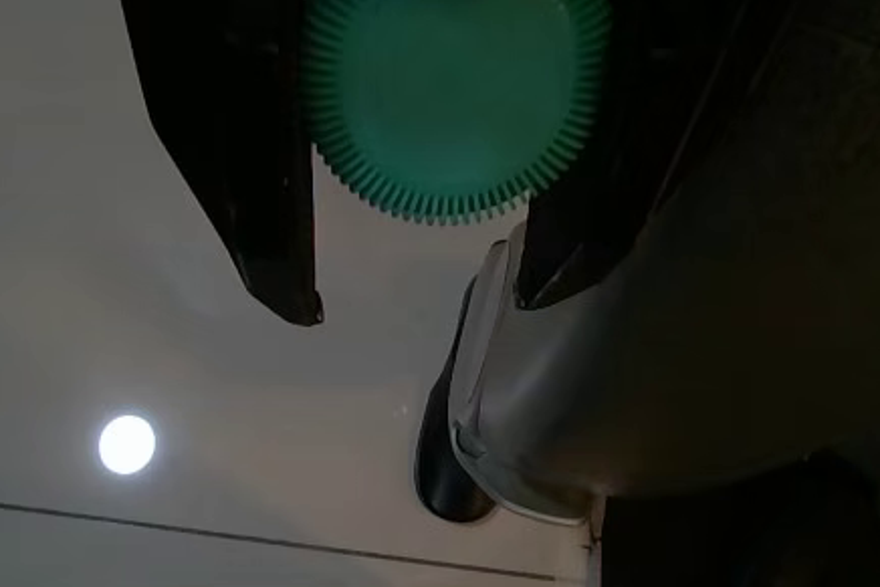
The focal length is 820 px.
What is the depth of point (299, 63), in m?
0.076
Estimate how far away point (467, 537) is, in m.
0.633
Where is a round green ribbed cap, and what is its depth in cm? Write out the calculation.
Position in the image: (453, 31)
Edge pixels: (303, 70), (600, 70)
Span in pixels = 600 − 303 = 297 px
Actual span ≈ 2.8 cm
Depth = focal length × actual span / span in pixels = 820 × 2.8 / 297 = 7.7 cm
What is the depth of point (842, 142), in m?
0.098
